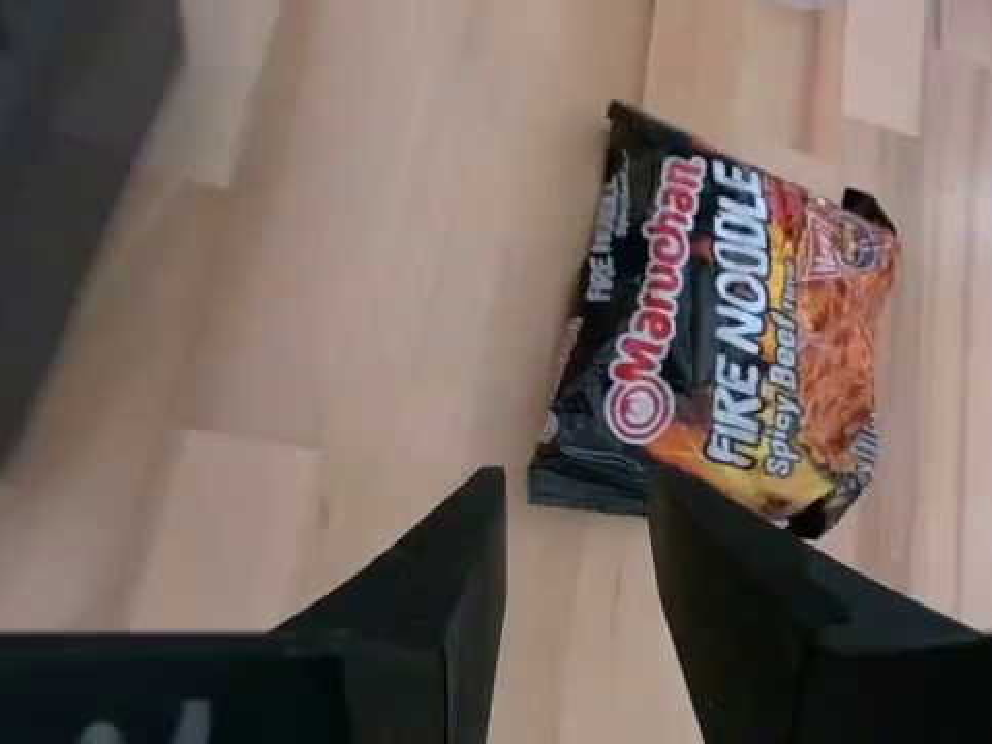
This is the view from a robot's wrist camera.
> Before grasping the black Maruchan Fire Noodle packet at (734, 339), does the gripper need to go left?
no
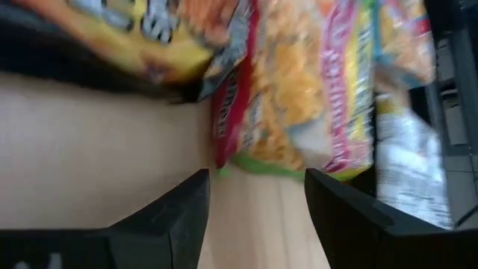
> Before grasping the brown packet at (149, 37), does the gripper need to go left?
yes
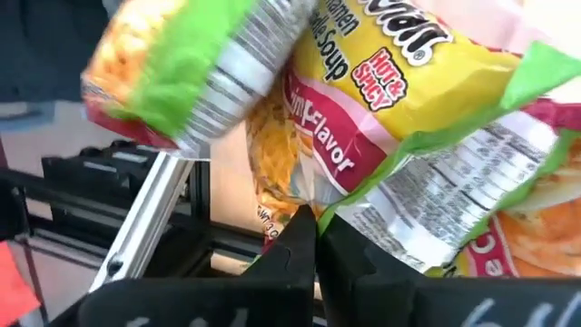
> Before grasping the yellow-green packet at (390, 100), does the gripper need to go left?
no
